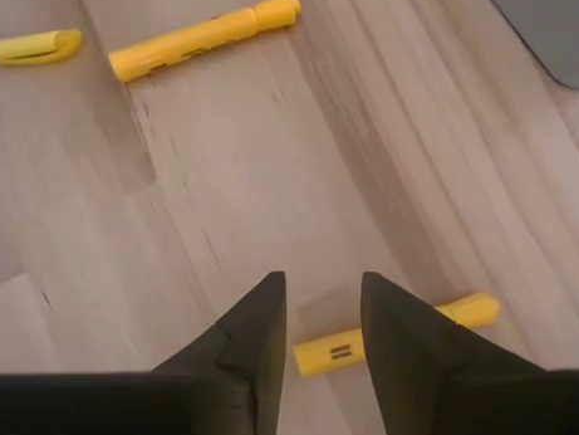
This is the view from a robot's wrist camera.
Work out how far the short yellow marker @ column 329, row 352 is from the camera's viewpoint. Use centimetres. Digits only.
22.1
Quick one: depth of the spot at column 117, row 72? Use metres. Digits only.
0.241
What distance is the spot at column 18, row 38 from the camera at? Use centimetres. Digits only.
24.7
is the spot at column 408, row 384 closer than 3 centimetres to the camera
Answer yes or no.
no
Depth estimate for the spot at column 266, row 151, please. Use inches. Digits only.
10.0
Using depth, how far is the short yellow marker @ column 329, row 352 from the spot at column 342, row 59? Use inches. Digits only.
7.1
